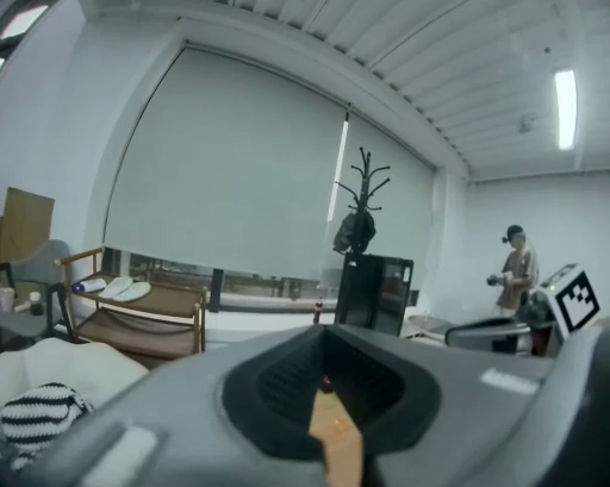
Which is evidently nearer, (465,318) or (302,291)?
(302,291)

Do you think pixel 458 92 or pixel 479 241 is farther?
pixel 479 241

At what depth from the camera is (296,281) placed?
162.2 centimetres

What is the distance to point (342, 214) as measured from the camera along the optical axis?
5.241 ft

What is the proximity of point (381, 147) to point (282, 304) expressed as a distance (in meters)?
1.942

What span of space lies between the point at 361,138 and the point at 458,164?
1.764 meters

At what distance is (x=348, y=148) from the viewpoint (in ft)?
5.159

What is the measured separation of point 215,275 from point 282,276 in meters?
0.518

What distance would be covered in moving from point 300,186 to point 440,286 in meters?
2.278

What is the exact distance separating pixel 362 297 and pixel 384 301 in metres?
0.156

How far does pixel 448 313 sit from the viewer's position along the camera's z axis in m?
2.282

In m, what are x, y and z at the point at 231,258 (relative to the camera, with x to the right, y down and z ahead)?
(-0.529, 0.114, 1.253)

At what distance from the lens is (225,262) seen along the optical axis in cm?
123.9

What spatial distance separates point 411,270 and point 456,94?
6.314 feet

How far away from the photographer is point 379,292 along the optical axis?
42.41 inches

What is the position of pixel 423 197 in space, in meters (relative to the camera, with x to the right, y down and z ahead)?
(1.599, -0.624, 2.095)

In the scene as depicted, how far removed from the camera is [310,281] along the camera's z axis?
65.64 inches

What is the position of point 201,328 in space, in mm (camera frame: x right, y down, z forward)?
(-583, 479, 898)

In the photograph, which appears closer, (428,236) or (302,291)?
(302,291)

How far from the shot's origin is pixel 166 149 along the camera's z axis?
3.274ft

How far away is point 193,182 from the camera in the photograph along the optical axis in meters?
1.104
